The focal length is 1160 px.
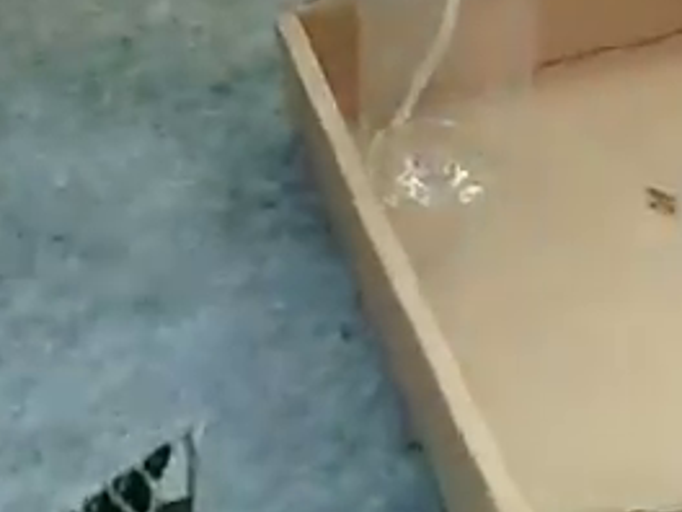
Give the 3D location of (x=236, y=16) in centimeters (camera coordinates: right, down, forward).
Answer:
(-3.1, -7.2, 35.1)

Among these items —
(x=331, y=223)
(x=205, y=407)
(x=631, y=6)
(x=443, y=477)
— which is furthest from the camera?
(x=631, y=6)

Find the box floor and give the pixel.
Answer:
[641,298]

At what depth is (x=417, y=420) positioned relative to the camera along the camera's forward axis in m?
0.251

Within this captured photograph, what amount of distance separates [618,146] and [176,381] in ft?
0.433

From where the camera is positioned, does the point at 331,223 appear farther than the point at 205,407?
Yes

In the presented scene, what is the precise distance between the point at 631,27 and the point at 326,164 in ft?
0.349

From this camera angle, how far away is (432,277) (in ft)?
0.940

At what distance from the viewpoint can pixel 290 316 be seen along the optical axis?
0.924 ft

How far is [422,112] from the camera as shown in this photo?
28.4cm

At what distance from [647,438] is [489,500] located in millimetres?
65

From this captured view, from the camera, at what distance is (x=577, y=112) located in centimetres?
32.1

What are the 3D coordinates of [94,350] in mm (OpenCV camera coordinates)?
(-59, 23, 275)

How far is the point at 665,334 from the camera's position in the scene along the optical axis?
277 mm

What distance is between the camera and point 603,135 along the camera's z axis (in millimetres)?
316

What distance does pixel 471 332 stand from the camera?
0.907ft

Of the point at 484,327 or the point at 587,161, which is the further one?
the point at 587,161
